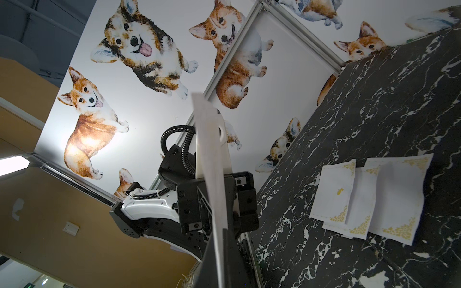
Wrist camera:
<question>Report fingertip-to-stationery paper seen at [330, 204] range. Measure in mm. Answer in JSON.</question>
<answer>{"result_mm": 380}</answer>
